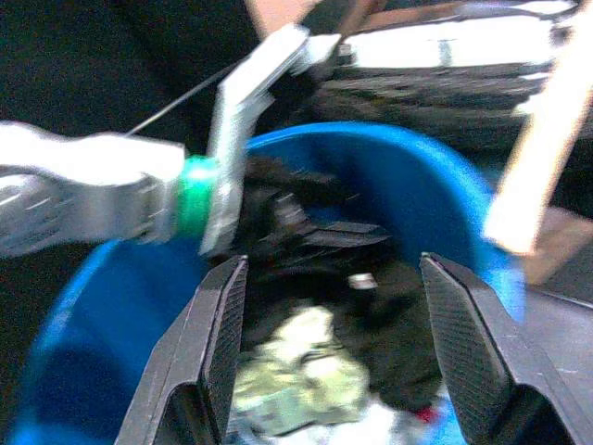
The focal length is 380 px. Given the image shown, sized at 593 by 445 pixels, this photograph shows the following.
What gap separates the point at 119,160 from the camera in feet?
0.590

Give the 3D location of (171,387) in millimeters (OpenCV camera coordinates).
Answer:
(-22, 30, 65)

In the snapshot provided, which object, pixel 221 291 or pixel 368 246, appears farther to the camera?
pixel 368 246

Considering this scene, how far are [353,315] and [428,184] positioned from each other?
0.109 m

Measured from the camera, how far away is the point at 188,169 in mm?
197

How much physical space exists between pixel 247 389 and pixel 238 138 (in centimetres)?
20.3

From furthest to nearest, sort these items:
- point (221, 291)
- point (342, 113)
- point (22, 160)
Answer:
point (342, 113) > point (22, 160) > point (221, 291)

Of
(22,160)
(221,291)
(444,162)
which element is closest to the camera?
(221,291)

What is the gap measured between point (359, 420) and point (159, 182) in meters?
0.198

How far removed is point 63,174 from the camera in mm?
160

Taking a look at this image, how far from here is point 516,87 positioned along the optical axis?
0.234m

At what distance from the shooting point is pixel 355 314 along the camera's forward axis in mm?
273

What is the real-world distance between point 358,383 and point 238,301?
0.181 metres

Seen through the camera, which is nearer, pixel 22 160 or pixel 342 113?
pixel 22 160

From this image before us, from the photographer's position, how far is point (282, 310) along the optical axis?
29.0 cm

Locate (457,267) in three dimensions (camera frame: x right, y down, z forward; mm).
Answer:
(41, 12, 95)

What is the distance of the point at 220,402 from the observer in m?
0.076

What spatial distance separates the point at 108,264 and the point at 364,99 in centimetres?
26.0

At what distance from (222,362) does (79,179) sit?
127mm

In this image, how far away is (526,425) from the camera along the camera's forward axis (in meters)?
0.065

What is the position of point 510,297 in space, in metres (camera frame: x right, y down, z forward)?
(0.091, 0.033, 0.157)

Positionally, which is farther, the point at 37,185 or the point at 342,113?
the point at 342,113

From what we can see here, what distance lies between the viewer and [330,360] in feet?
0.849
